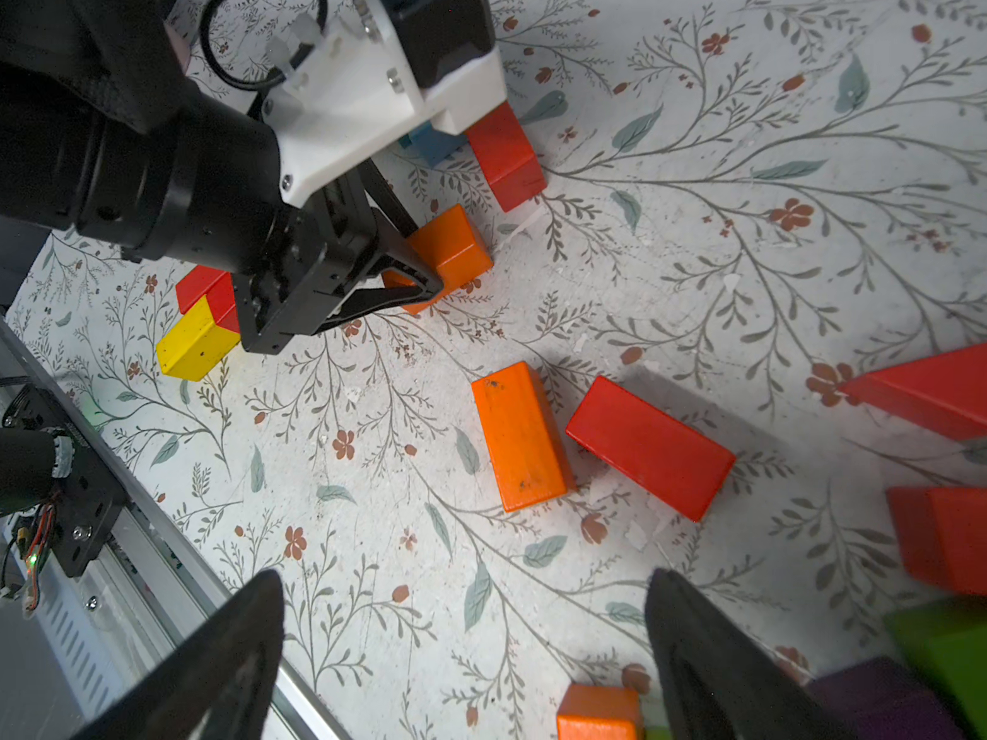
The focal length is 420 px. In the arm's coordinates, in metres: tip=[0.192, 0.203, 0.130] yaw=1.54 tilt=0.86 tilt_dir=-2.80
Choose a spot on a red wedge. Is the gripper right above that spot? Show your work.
Red wedge: pixel (958, 385)
Going straight down, the gripper lands at: (571, 550)
Offset right in the picture ~ 0.136 m
Offset up in the picture ~ 0.055 m
Picture right, in the arm's axes = (cos(yaw), sin(yaw)) = (cos(1.54), sin(1.54)) = (0.031, 1.000)
Picture up, in the arm's axes = (-sin(yaw), cos(yaw)) = (-1.000, 0.031)
Move = offset right * picture right + offset up * picture up = 0.136 * (0.031, 1.000) + 0.055 * (-1.000, 0.031) = (-0.051, 0.138) m
Target = tip + move = (0.192, 0.203) + (-0.051, 0.138) = (0.141, 0.341) m
Distance to move = sqrt((-0.051)**2 + 0.138**2) = 0.147 m
Lined up (within 0.02 m)? 0.147 >= 0.02, so no
